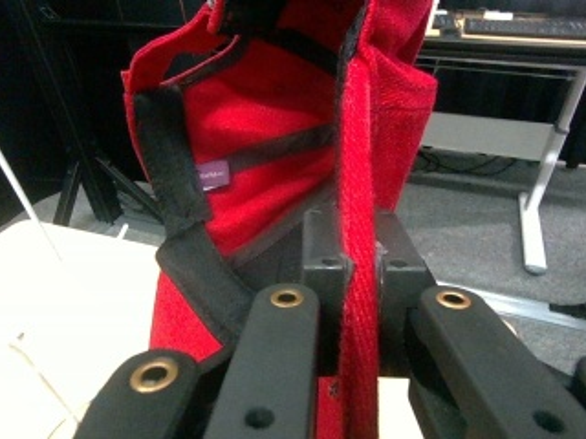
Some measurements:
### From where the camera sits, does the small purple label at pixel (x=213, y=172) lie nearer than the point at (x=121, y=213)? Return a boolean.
True

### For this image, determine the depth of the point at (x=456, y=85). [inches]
I'd estimate 70.8 in.

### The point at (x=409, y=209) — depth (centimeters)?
It's roughly 171.3 cm from the lens.

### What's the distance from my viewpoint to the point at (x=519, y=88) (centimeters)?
I'd say 172.9 cm.

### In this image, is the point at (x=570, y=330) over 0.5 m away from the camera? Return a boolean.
True

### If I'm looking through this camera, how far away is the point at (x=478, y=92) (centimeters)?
Around 179.0 cm.

